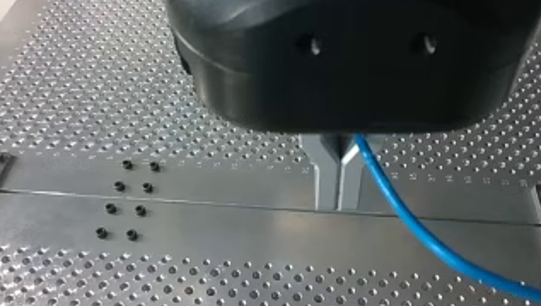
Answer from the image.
Q: The surface at (50, 40): how much farther than the surface at (21, 154) (millimeters)? No need to be exact.
A: about 145 millimeters
Q: Distance of the surface at (217, 226) from the lens (millimeters)? No need to be exact.
A: about 528 millimeters
Q: Distance from the surface at (21, 154) to the surface at (217, 226) (millimeters)? No need to be exact.
A: about 248 millimeters
Q: Distance from the surface at (430, 175) to the surface at (477, 257) (millimeters)? No need to be exact.
A: about 108 millimeters
Q: Camera-to-surface at (531, 146) range (millimeters)? No need to be exact.
A: about 592 millimeters
Q: From where this photo was taken, how far away is the surface at (212, 233) (millimeters)? No need to be exact.
A: about 523 millimeters
Q: What's the camera depth reading for the surface at (477, 257) (millimeters)? No need to be exact.
A: about 495 millimeters
